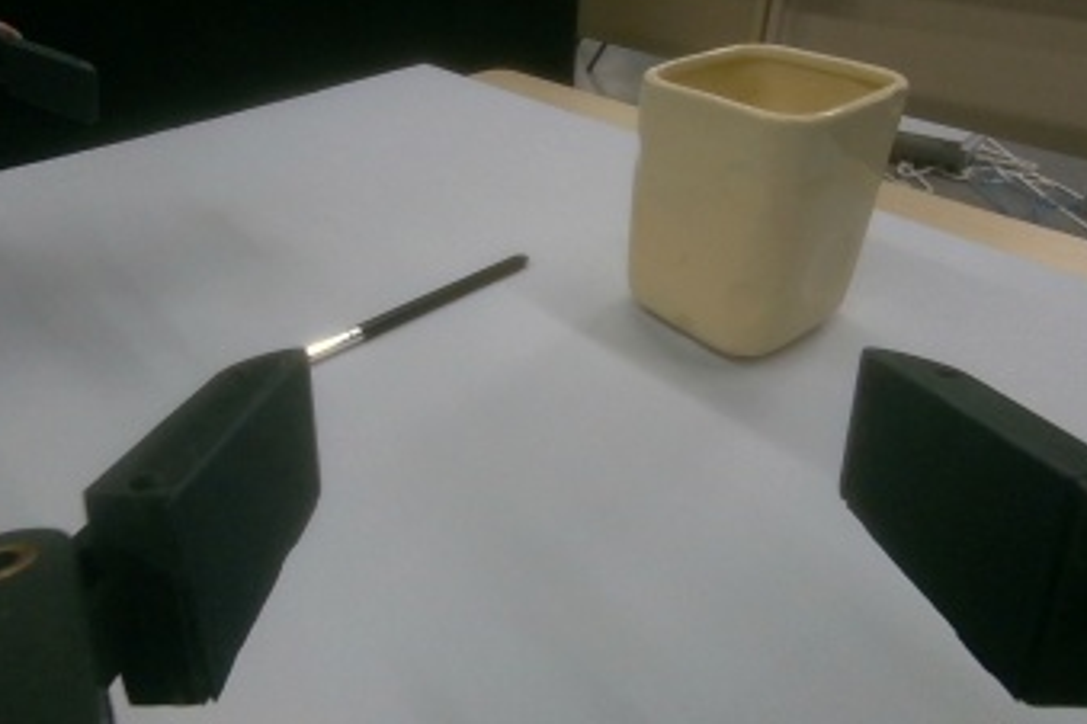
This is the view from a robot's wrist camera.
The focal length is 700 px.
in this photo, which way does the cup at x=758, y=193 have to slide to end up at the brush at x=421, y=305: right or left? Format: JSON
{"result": "left"}

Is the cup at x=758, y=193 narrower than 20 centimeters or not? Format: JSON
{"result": true}

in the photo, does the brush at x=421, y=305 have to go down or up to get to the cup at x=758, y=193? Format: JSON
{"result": "up"}

